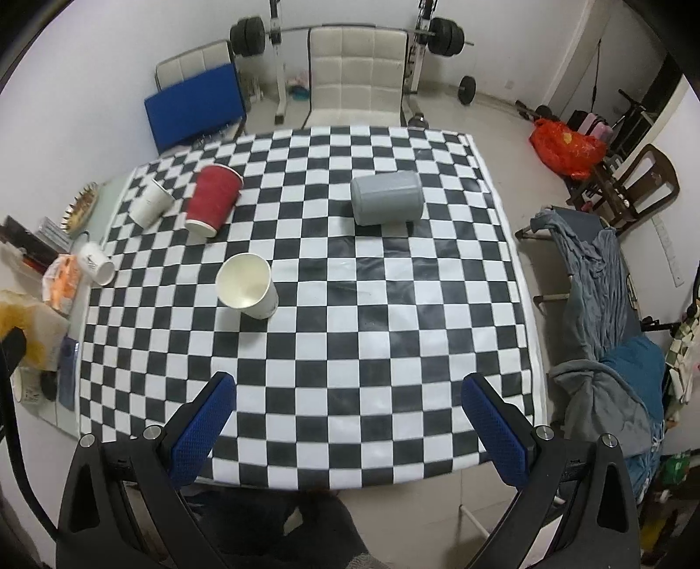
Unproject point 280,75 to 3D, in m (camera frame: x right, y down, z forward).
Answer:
(-0.506, -1.685, 1.482)

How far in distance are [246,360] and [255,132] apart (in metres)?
1.83

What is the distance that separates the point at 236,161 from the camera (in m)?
0.51

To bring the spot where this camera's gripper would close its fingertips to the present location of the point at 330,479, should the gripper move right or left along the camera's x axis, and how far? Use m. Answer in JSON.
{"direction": "left", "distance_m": 0.024}

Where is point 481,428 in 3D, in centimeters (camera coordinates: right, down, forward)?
(5.4, 5.3, 9.0)

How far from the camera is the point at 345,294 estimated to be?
1.338 feet

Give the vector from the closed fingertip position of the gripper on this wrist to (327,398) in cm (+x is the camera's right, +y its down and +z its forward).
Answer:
(-2.9, 10.3, 22.9)

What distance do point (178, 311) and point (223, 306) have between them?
9.0 centimetres

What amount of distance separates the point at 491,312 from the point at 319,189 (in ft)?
1.24

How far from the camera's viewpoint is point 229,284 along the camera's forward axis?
1.103ft

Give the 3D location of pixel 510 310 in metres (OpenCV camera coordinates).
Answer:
(0.281, 0.022, 0.403)

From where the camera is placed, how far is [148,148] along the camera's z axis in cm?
86.6

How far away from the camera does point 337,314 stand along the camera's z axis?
0.40m

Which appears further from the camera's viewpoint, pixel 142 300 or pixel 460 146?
pixel 460 146

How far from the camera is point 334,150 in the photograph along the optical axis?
512 mm

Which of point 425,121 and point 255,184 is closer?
point 255,184

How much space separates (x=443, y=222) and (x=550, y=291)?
123.8cm

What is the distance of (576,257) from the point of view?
0.98 m

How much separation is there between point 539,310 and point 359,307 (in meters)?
1.27

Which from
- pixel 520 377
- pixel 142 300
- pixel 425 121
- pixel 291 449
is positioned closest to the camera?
pixel 291 449

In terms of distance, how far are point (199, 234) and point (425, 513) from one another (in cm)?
129.4

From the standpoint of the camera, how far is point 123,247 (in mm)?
436

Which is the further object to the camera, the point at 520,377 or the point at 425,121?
the point at 425,121

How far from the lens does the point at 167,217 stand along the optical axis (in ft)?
1.50

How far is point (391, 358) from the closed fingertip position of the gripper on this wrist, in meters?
0.26

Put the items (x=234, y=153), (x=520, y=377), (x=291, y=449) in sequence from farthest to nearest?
(x=234, y=153) → (x=520, y=377) → (x=291, y=449)

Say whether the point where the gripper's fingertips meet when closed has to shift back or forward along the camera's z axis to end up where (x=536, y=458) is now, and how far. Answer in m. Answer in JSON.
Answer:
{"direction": "back", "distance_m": 0.071}
